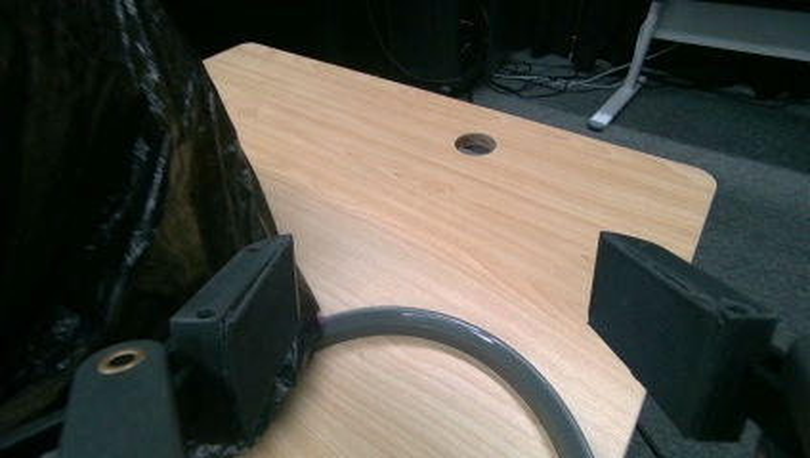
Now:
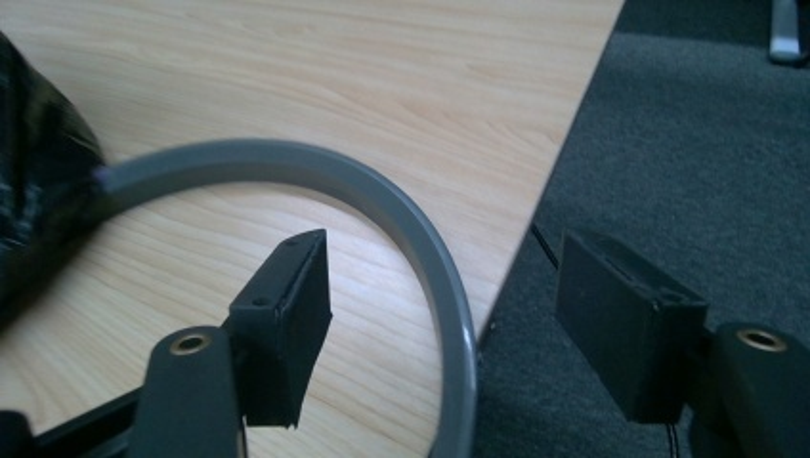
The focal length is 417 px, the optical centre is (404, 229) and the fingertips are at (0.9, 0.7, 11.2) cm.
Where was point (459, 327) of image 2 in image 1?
out of view
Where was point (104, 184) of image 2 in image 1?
[323, 328]
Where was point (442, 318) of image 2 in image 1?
out of view
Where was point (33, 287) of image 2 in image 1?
[279, 405]
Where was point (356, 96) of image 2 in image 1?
[494, 269]
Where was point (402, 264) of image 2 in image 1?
[545, 439]
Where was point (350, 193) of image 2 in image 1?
[499, 365]
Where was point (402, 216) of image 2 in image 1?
[540, 394]
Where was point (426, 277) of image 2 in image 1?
[563, 451]
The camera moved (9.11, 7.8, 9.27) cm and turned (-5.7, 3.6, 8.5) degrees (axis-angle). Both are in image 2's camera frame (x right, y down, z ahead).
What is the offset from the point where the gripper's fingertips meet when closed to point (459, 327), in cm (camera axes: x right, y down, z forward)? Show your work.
In image 1: out of view, so can't triangulate
Depth by eye ≈ 15.7 cm
Right of the camera = (x − centre x) × depth ÷ focal length = (459 − 404) × 15.7 ÷ 417 = 2.1 cm
Down from the camera = (y − centre y) × depth ÷ focal length = (327 − 229) × 15.7 ÷ 417 = 3.7 cm
Offset = (right, down, depth) − fingertips = (2.1, 3.7, 15.7) − (0.9, 0.7, 11.2) = (1.2, 3.0, 4.5) cm
Between the fingers? no
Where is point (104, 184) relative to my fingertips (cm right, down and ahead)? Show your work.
In image 1: (323, 328)
Lens distortion: small
With the camera's turn undone = (323, 328) rotated by (5.7, -3.6, -8.5) degrees = (310, 299)
Shift in x = 310 − 104 = 206 px
Pixels from centre = 310 − 404 = -94 px
Depth = (focal length × move right − pixels from centre × move ahead) ÷ shift = (417 × 9.11 − (-94) × 9.27) ÷ 206 = (3798.87 − (-871.38)) ÷ 206 = 4670.25 ÷ 206 = 22.7 cm
Right of the camera ≈ -16.5 cm
Down from the camera ≈ -2.5 cm
Offset = (right, down, depth) − fingertips = (-16.5, -2.5, 22.7) − (0.9, 0.7, 11.2) = (-17.4, -3.2, 11.5) cm
Between the fingers? no
